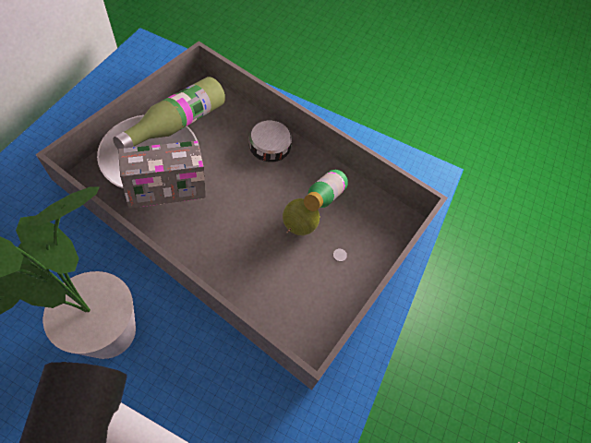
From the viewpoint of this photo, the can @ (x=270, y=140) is 884 mm away.
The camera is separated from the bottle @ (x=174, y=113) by 805 mm.
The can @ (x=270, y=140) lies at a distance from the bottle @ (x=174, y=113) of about 187 mm.
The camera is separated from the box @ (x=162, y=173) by 711 mm.
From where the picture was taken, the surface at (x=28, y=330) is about 700 mm away.
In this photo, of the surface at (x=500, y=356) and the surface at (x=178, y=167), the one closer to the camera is the surface at (x=178, y=167).
